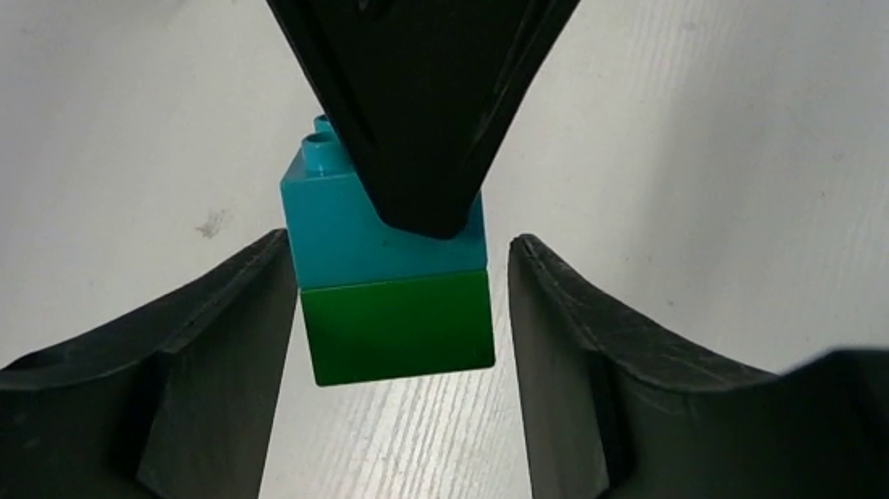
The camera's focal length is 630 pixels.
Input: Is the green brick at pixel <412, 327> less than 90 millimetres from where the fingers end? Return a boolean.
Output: True
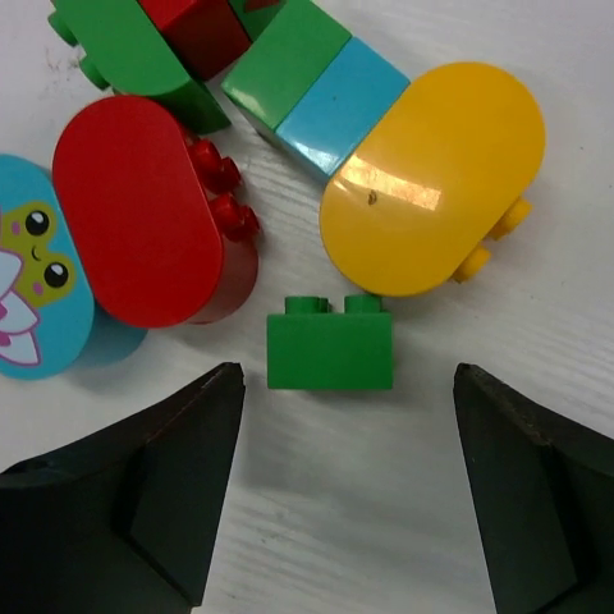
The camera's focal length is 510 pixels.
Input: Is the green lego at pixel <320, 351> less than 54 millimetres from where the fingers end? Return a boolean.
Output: True
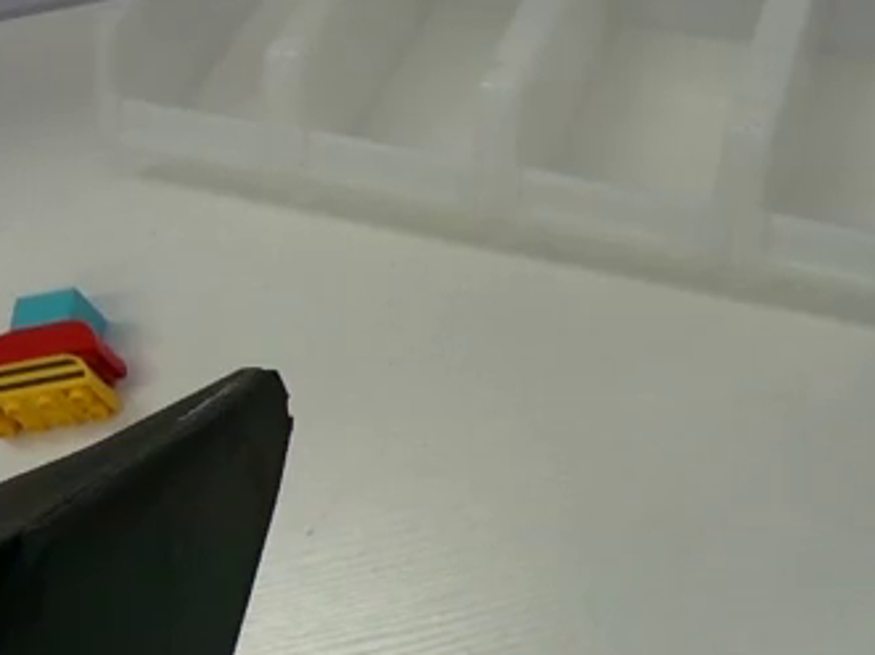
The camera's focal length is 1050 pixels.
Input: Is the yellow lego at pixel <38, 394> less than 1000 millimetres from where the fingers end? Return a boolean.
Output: True
